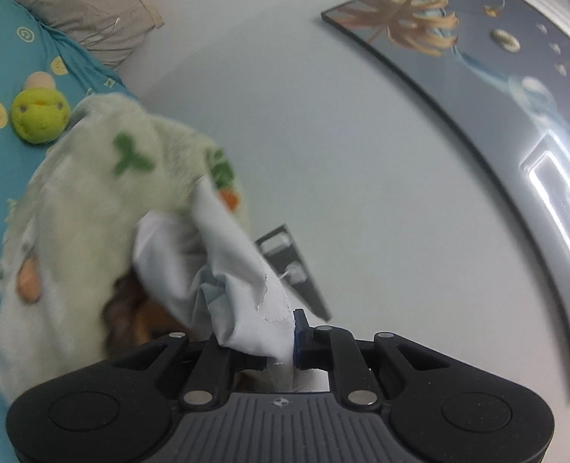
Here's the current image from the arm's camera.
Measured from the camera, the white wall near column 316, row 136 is 76.6 cm away.
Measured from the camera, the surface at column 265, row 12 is 100.9 cm away.
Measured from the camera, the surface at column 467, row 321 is 53.2 cm away.
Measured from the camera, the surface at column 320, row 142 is 75.8 cm away.
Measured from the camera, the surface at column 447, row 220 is 60.3 cm away.
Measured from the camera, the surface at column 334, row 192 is 71.0 cm away.
